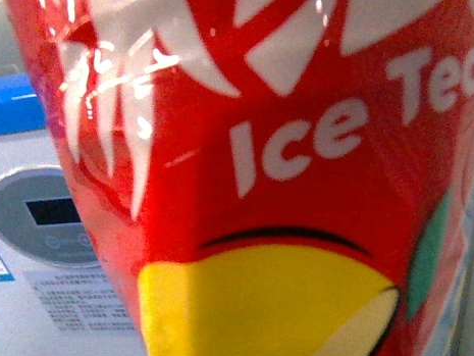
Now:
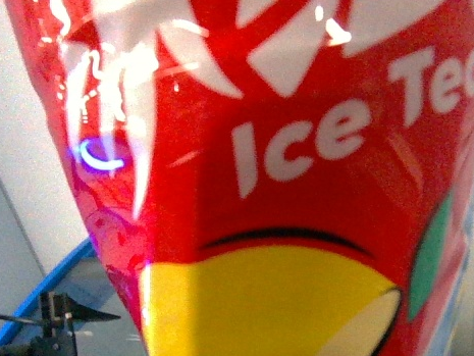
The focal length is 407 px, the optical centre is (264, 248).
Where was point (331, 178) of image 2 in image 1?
moved
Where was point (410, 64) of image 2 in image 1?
moved
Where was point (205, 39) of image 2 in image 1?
moved
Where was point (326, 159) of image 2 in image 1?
moved
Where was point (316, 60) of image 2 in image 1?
moved
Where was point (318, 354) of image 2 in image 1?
moved
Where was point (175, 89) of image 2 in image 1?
moved
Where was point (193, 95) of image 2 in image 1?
moved
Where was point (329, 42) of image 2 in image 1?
moved
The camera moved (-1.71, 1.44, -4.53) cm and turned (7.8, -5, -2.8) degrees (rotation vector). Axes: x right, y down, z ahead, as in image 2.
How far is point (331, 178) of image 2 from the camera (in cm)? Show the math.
Match in image 1: it moved, so can't triangulate
Estimated depth ≈ 5.4 cm
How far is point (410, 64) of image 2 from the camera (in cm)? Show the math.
Match in image 1: it moved, so can't triangulate
Estimated depth ≈ 5.3 cm
